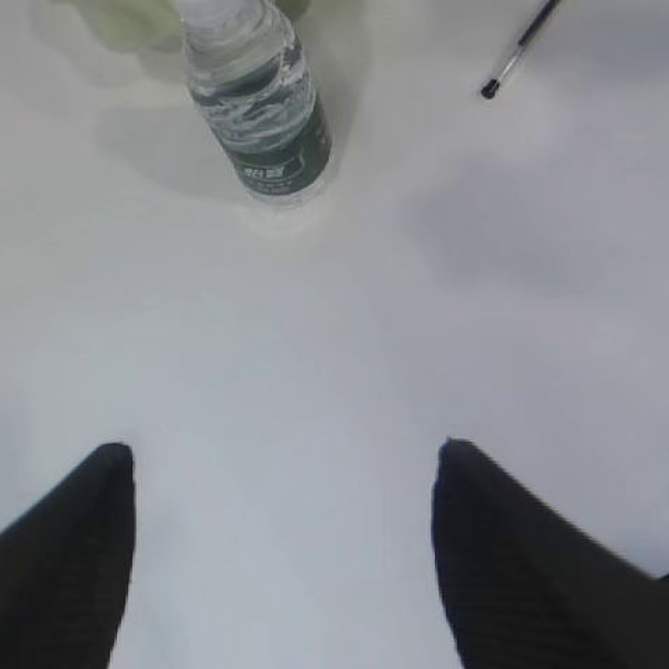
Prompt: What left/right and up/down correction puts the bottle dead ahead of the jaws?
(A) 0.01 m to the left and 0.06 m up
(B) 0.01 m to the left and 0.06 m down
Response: A

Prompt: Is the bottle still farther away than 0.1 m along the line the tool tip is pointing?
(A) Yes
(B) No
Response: A

